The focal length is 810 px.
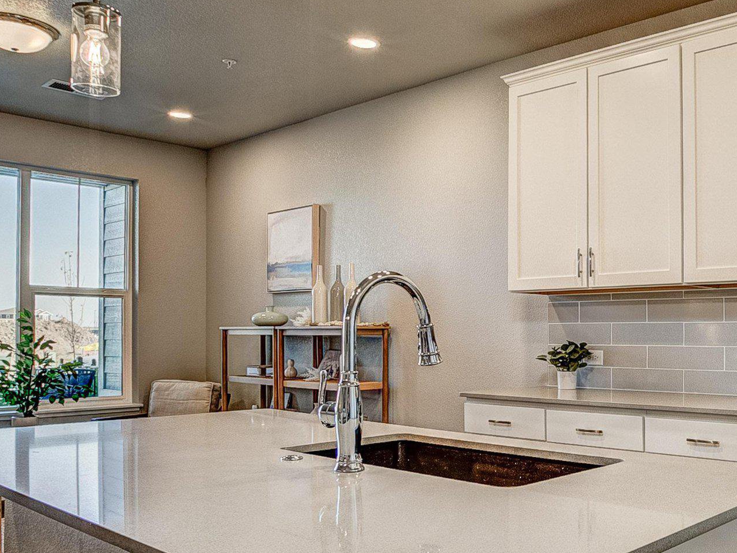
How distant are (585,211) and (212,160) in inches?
153

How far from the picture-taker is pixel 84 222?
20.5ft

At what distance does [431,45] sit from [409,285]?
8.85ft

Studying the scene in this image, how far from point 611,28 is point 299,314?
2.76 metres

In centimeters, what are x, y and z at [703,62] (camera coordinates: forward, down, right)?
(306, -85, 132)

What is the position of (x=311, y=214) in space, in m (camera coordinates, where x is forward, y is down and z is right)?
(5.48, -0.40, -0.35)

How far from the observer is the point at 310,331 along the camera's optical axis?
210 inches

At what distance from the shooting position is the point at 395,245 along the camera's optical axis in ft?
16.1

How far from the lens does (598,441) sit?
10.3 ft

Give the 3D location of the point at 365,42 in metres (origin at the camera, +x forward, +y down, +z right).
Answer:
(4.12, -1.14, 0.01)

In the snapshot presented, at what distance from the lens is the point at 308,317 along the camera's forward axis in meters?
5.39

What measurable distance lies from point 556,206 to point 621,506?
2513 millimetres

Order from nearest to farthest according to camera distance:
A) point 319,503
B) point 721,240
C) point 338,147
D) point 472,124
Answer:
point 319,503
point 721,240
point 472,124
point 338,147

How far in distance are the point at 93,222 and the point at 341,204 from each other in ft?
6.62

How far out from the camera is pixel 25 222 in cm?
596

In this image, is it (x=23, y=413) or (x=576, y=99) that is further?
(x=23, y=413)

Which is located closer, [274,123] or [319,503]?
[319,503]

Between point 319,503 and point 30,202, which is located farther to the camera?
point 30,202

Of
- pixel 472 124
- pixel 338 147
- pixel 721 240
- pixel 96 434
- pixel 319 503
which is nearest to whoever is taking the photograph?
pixel 319 503

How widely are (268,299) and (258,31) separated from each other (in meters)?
2.30

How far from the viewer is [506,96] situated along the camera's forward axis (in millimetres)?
4228

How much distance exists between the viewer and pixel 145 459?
194 centimetres

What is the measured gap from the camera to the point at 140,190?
251 inches
